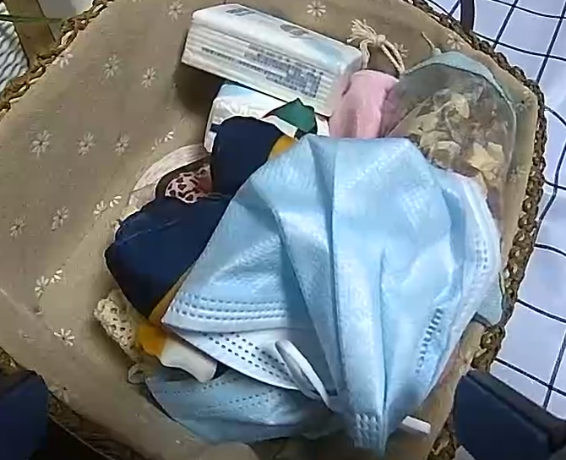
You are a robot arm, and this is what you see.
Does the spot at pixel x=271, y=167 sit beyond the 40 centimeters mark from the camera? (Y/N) N.
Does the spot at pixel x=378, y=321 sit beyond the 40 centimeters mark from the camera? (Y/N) N.
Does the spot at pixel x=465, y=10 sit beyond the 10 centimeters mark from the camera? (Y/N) Y.
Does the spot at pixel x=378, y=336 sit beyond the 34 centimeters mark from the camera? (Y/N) N.
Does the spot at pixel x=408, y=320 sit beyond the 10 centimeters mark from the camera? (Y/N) Y.
